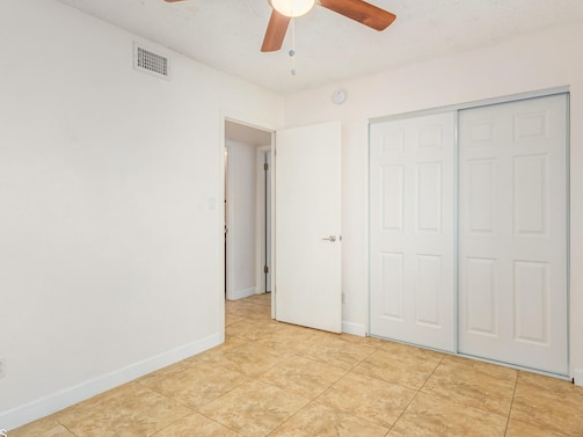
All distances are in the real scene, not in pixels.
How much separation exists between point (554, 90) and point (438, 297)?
1810 mm

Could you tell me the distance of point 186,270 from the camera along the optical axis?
2954mm

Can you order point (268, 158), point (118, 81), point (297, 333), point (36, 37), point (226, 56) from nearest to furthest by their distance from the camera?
point (36, 37), point (118, 81), point (226, 56), point (297, 333), point (268, 158)

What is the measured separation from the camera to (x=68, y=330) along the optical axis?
7.32 feet

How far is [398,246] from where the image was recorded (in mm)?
3220

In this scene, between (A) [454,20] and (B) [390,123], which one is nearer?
(A) [454,20]

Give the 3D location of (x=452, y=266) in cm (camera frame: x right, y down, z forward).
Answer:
(137, 40, 294)

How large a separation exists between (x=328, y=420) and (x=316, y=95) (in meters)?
2.96

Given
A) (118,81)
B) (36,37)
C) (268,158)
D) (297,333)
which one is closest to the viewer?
(36,37)

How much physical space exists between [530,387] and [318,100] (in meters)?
3.04

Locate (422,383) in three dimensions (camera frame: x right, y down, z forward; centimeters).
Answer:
(92, 116, 247)

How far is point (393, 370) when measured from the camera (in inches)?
105

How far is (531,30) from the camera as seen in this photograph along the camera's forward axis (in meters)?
2.46

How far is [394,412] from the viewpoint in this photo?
2.11m

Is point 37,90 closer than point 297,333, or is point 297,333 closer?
point 37,90

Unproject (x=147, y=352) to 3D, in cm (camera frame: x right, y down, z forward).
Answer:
(-109, 102, 267)

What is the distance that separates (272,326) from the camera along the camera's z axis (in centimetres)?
371

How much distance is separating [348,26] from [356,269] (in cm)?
215

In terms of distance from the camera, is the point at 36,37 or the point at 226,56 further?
the point at 226,56

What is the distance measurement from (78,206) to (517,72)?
3.27 m

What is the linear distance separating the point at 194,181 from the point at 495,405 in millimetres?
2702

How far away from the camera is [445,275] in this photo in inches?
117

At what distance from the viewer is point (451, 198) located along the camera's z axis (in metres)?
2.92
